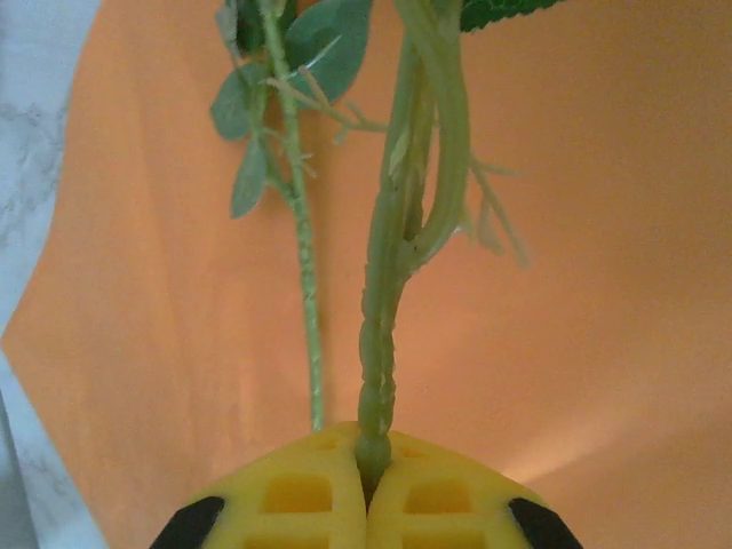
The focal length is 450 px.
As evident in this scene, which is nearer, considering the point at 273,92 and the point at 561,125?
the point at 561,125

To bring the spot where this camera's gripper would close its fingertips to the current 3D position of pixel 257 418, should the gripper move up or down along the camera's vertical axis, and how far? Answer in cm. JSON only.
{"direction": "down", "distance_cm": 2.9}

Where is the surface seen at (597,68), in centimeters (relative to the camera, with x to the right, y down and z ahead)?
(5.5, -5.0, 10.5)

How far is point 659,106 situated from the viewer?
3.92 inches

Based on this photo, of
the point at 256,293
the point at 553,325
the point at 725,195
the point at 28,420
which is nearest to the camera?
the point at 725,195

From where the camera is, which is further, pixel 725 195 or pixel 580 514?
pixel 580 514

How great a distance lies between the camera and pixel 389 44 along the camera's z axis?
0.14 meters

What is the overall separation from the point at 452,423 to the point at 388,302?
2.92 inches

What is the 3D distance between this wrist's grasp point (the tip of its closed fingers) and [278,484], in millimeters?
27

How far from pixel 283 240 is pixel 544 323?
4.00 inches

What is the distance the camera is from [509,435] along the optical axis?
137 millimetres

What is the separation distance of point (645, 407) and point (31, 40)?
0.36m

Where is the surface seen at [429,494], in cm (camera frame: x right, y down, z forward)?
(1.0, 3.5, 7.2)

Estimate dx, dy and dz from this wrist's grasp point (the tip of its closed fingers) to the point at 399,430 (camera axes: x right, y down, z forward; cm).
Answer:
(1.2, 1.9, 6.8)

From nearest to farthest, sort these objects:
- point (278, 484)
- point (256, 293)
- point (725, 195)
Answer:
point (278, 484) < point (725, 195) < point (256, 293)

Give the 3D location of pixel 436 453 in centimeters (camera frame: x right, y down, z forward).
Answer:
(1.2, 3.0, 7.8)

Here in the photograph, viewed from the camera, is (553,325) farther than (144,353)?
No

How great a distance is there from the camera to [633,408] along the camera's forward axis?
0.12 meters

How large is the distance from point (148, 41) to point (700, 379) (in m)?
0.24

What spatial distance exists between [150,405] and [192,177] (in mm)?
149

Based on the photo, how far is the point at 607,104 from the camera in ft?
0.35

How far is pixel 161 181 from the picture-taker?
219 millimetres

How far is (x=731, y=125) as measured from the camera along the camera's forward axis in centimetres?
9.3

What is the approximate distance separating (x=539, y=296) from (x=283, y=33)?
11.6 centimetres

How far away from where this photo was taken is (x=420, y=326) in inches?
5.82

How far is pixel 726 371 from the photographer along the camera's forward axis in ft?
0.34

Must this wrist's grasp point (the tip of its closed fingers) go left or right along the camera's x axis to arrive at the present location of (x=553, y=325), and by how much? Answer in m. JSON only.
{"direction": "right", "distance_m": 0.051}
